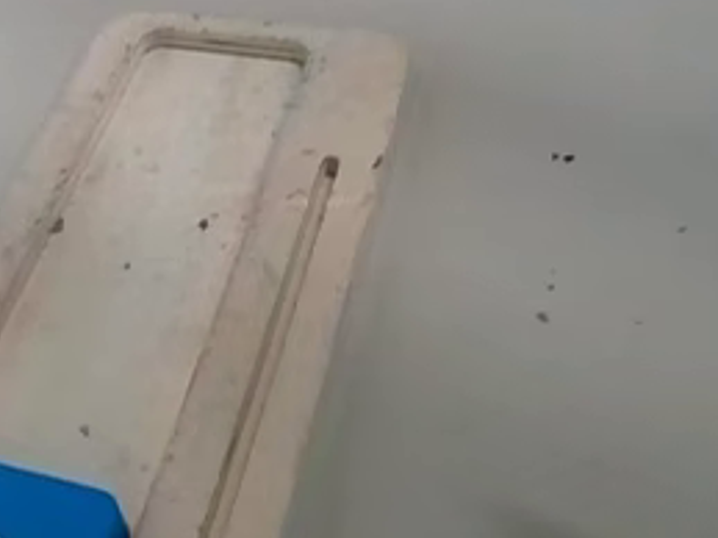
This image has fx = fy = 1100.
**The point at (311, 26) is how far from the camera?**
8.2 inches

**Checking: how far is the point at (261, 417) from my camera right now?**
6.2 inches

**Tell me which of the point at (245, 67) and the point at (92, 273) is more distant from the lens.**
the point at (245, 67)

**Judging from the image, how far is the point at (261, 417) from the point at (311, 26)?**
3.3 inches

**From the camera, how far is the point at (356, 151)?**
7.4 inches

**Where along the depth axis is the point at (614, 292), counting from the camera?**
6.7 inches

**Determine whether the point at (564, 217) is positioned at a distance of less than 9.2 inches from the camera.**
yes

